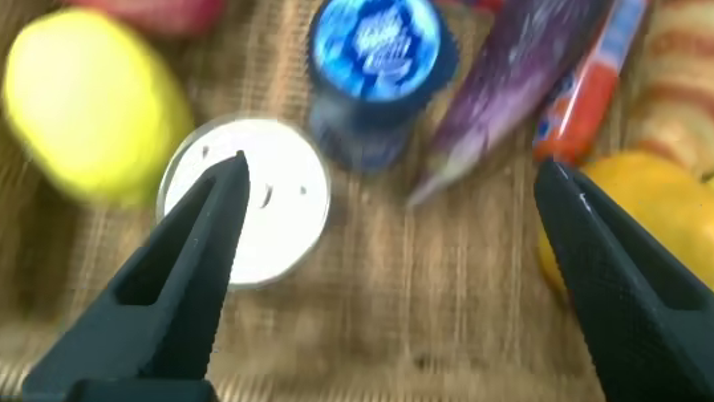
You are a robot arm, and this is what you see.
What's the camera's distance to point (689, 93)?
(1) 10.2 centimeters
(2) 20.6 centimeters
2
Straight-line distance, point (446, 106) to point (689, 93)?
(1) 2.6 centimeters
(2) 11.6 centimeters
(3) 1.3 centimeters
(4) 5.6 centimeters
2
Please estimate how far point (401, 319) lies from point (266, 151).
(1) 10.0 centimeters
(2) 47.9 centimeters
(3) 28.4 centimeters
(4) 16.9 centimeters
1
